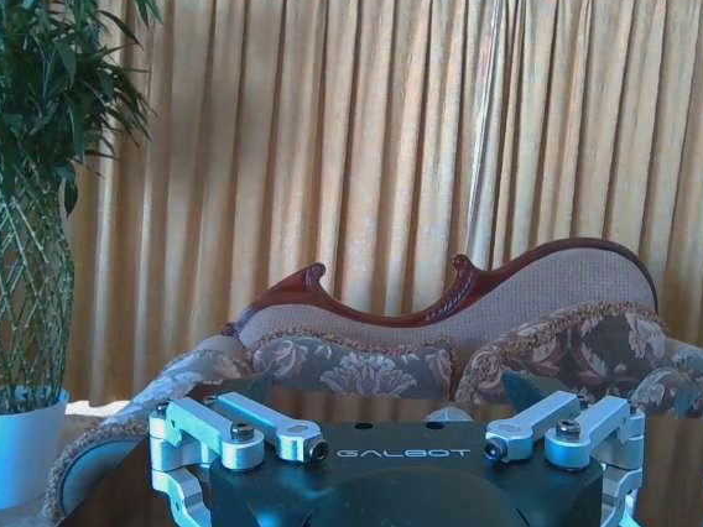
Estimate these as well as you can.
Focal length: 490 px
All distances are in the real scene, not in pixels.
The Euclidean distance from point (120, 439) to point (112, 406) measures 5.3 feet.
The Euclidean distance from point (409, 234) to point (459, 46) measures 3.1 feet.
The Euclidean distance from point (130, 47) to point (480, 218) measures 6.1 feet.
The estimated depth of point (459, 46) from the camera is 7.7 feet.
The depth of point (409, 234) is 7.9 feet.
